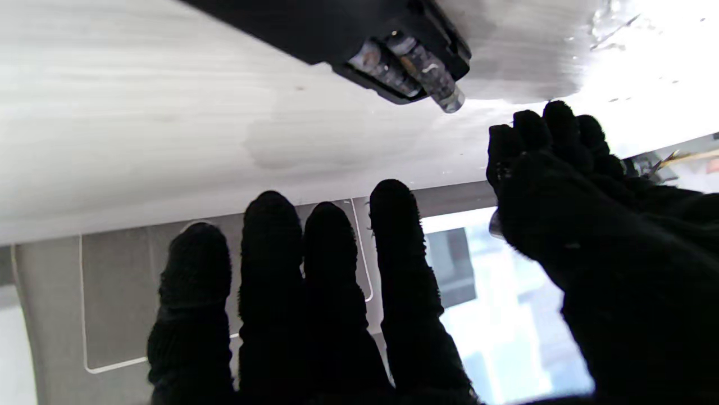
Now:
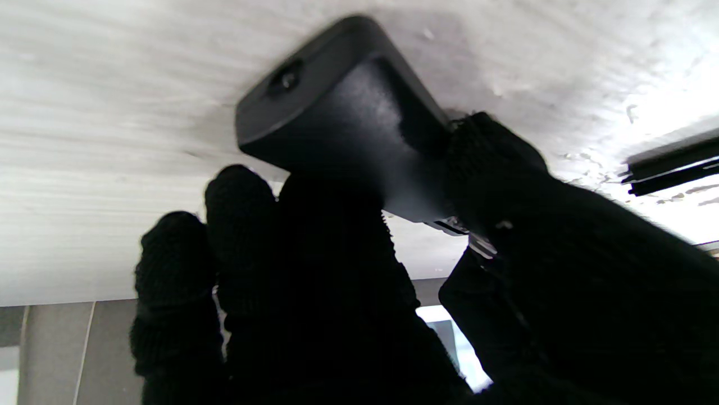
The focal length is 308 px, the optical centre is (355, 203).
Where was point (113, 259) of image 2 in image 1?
[26, 169]
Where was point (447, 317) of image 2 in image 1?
[461, 225]
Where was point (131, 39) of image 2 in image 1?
out of view
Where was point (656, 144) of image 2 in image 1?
out of view
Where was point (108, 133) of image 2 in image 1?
out of view
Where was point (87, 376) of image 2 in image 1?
[92, 304]
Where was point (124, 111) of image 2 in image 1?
out of view
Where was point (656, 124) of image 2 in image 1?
out of view
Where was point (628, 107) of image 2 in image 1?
out of view
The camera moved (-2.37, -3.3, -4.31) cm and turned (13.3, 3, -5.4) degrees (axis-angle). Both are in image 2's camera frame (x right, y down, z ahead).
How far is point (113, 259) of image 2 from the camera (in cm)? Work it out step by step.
In image 1: (26, 169)
Lens distortion: too large to triangulate
Depth by eye ≈ 18.8 cm
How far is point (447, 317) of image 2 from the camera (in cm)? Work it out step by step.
In image 1: (461, 225)
Lens distortion: small
Without the rotation = (461, 225) rotated by (-13.3, -3, 5.4) degrees = (442, 308)
Disparity in y = 308 - 317 = -9 px, too small to triangulate
Depth by eye ≈ 57.8 cm
